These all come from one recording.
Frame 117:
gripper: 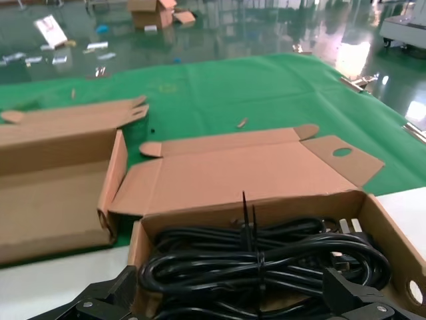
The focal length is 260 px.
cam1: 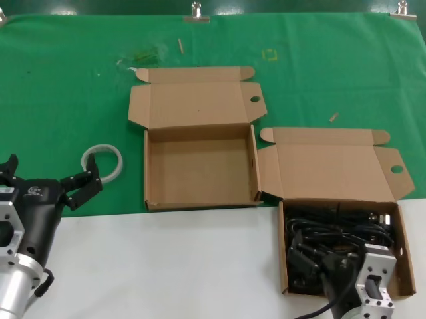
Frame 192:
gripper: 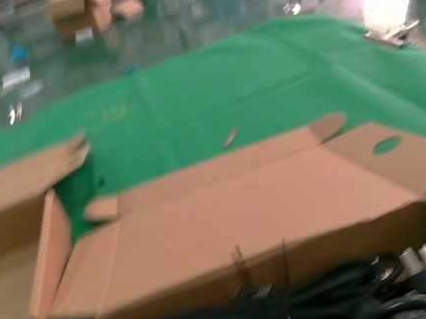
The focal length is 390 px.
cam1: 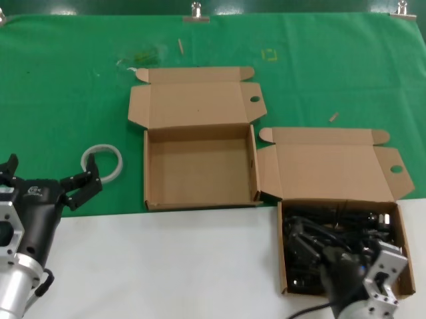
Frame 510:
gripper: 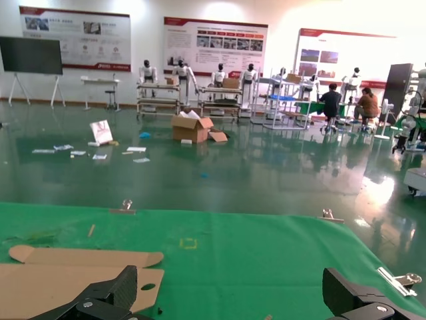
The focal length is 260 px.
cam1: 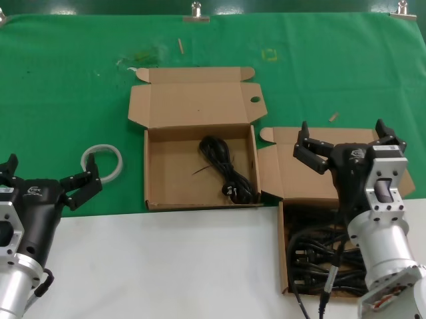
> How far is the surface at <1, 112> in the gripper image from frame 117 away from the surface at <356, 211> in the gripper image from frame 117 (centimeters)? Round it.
74
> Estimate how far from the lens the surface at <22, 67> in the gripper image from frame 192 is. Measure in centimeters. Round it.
388
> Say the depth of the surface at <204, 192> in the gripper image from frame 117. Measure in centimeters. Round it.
31
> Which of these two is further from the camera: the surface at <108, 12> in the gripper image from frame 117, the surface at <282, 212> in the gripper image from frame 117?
surface at <108, 12> in the gripper image from frame 117
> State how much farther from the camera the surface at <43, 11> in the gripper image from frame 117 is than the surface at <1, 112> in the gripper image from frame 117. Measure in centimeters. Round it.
468
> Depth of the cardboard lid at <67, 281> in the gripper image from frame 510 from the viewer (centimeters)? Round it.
46
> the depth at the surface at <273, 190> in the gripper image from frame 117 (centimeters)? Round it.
29
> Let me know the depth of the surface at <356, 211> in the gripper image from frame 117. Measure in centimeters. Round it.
29
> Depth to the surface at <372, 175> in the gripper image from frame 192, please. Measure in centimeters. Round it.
32
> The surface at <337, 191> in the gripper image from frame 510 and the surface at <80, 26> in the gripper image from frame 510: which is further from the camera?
surface at <80, 26> in the gripper image from frame 510
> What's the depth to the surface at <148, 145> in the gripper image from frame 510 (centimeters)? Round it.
424
